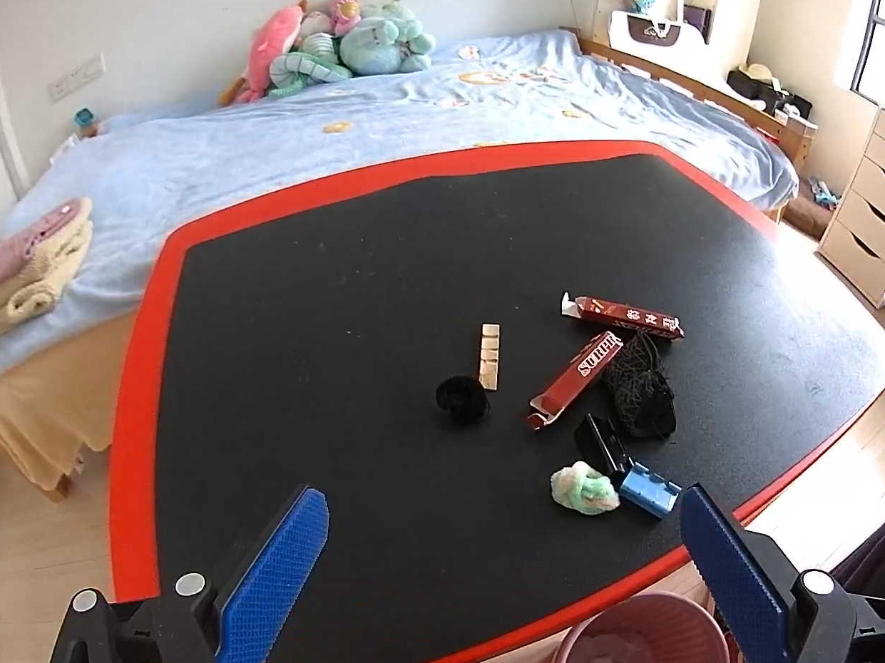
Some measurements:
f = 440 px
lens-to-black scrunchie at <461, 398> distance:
0.261 m.
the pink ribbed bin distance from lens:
0.449 m.
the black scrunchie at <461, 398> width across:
0.026 m.
